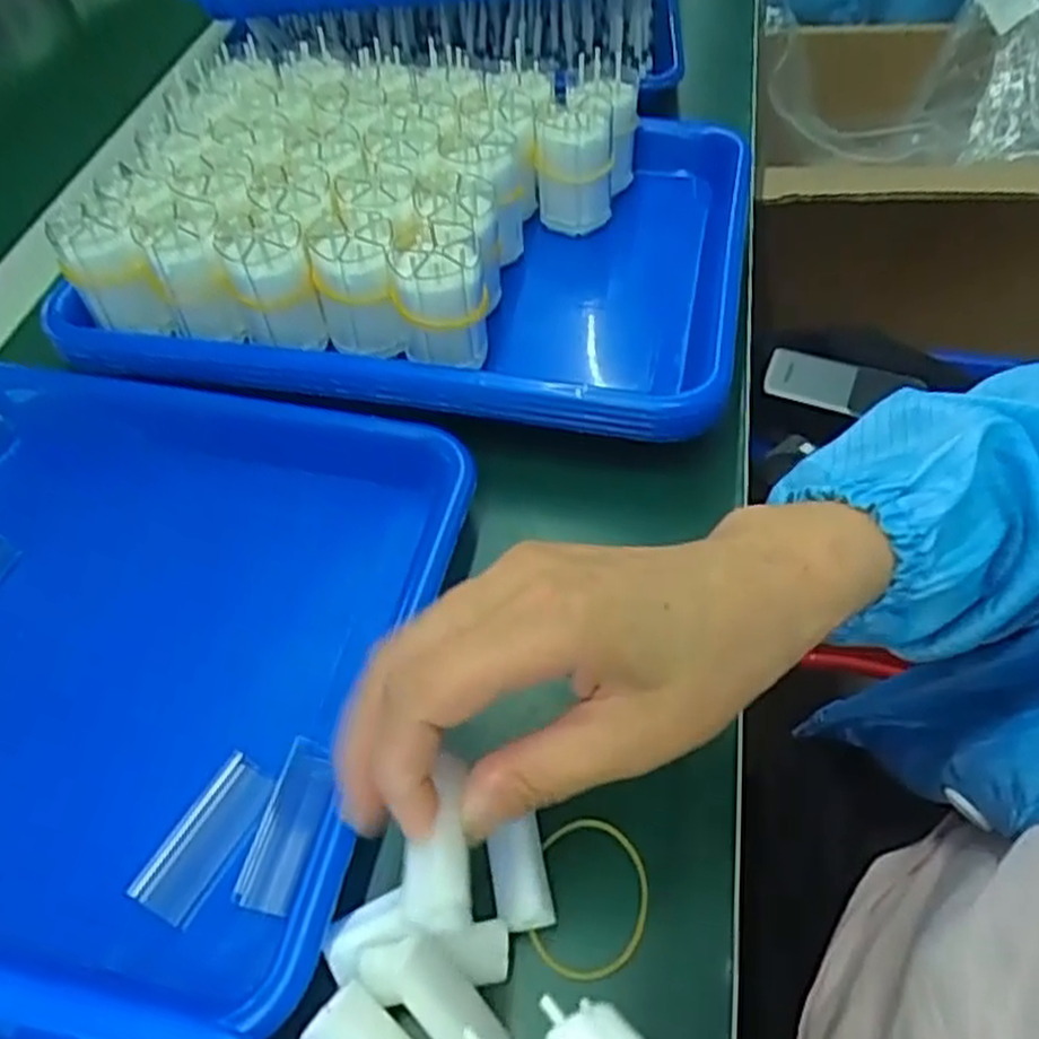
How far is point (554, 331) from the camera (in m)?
0.42
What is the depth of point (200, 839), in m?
0.29
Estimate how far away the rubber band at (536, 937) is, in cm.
28.8
